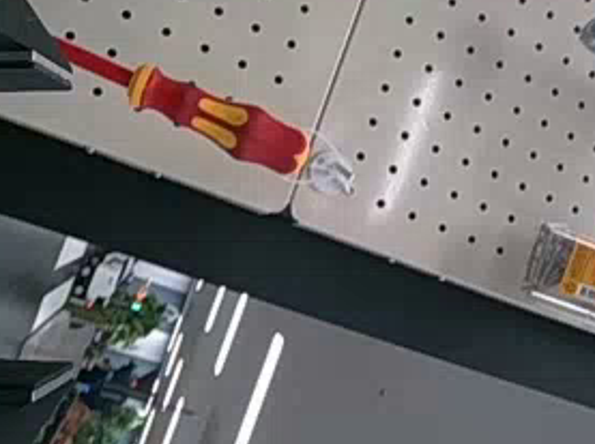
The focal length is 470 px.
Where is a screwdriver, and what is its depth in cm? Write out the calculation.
Pixel: (250, 134)
Edges: (172, 122), (191, 83)
Apparent size = √((191 − 172)² + (122 − 83)²) = 43 px
Physical size ≈ 2.2 cm
Depth = focal length × physical size / apparent size = 470 × 2.2 / 43 = 24.0 cm
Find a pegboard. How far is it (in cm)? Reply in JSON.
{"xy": [497, 142], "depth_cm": 38.9}
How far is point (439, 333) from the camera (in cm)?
41.8
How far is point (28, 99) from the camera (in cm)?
31.5
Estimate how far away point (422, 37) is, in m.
0.372
